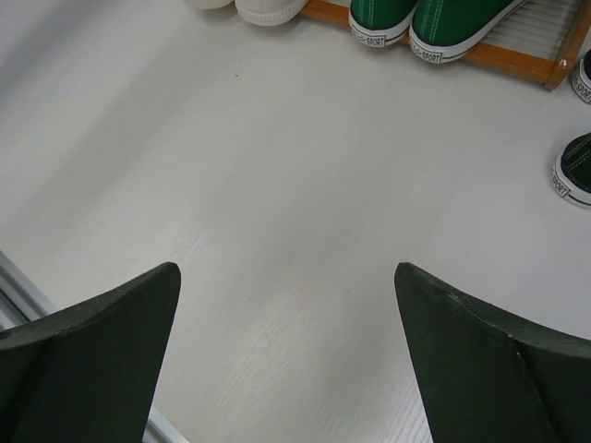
Toward the white sneaker near (259, 16): must the rubber sole near (434, 54) shift left or right in the frame?
Answer: Left.
The rubber sole near (434, 54) stays where it is. Does the black shoe near (571, 168) need to move up or down in the image to get there?
Answer: Up.
Along the horizontal axis, is the end effector right of the black shoe near (571, 168)?
Answer: No.
To bring the white sneaker near (259, 16) over to the black shoe near (571, 168), does the robot need to move it down or up in the image?
Answer: Down.
